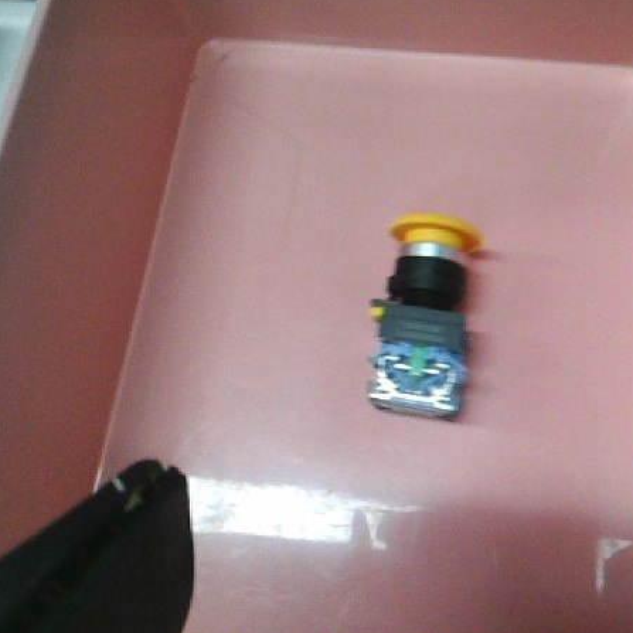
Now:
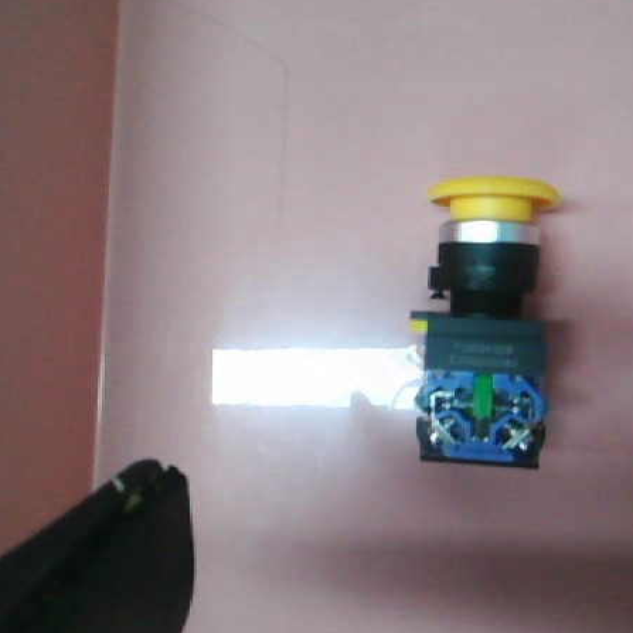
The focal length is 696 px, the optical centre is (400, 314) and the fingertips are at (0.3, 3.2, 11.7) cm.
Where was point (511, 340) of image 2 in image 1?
[441, 324]
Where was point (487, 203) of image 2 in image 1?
[432, 232]
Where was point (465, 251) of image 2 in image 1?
[414, 262]
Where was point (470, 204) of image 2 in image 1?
[420, 232]
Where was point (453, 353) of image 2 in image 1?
[399, 328]
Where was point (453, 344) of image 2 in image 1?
[399, 322]
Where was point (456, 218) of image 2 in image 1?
[409, 241]
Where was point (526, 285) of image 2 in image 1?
[455, 291]
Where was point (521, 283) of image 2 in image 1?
[452, 289]
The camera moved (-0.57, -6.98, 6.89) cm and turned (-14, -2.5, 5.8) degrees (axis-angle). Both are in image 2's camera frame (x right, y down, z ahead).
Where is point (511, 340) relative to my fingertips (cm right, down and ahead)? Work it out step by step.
Match in image 1: (441, 324)
Lens distortion: small
Without the rotation = (441, 324) rotated by (14, 2.5, -5.8) degrees = (465, 145)
Disparity in y = 145 − 340 = -195 px
Pixels from centre = 145 − 314 = -169 px
Depth = (focal length × move down − pixels from centre × move ahead) ÷ disparity = (696 × (-6.98) − (-169) × 6.89) ÷ (-195) = (-4858.08 − (-1164.41)) ÷ (-195) = -3693.67 ÷ (-195) = 18.9 cm
Right of the camera = (x − centre x) × depth ÷ focal length = (511 − 400) × 18.9 ÷ 696 = 3.0 cm
Down from the camera = (y − centre y) × depth ÷ focal length = (340 − 314) × 18.9 ÷ 696 = 0.7 cm
Offset = (right, down, depth) − fingertips = (3.0, 0.7, 18.9) − (0.3, 3.2, 11.7) = (2.7, -2.5, 7.2) cm
If I closed now, would that point be between the fingertips? no
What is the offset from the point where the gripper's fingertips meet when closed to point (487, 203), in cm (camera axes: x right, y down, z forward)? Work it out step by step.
Match in image 1: (432, 232)
Lens distortion: small
Without the rotation = (432, 232) rotated by (14, 2.5, -5.8) degrees = (448, 46)
Disparity in y = 46 − 203 = -157 px
Pixels from centre = 46 − 314 = -268 px
Depth = (focal length × move down − pixels from centre × move ahead) ÷ disparity = (696 × (-6.98) − (-268) × 6.89) ÷ (-157) = (-4858.08 − (-1846.52)) ÷ (-157) = -3011.56 ÷ (-157) = 19.2 cm
Right of the camera = (x − centre x) × depth ÷ focal length = (487 − 400) × 19.2 ÷ 696 = 2.4 cm
Down from the camera = (y − centre y) × depth ÷ focal length = (203 − 314) × 19.2 ÷ 696 = -3.1 cm
Offset = (right, down, depth) − fingertips = (2.4, -3.1, 19.2) − (0.3, 3.2, 11.7) = (2.1, -6.3, 7.5) cm
If I closed now, would that point be between the fingertips? no
